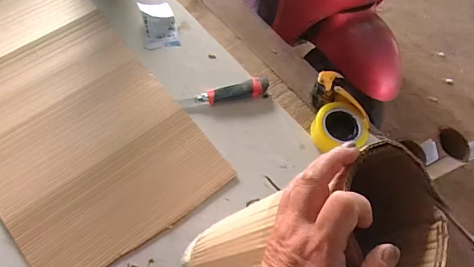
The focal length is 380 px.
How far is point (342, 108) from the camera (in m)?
0.809
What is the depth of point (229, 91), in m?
0.843
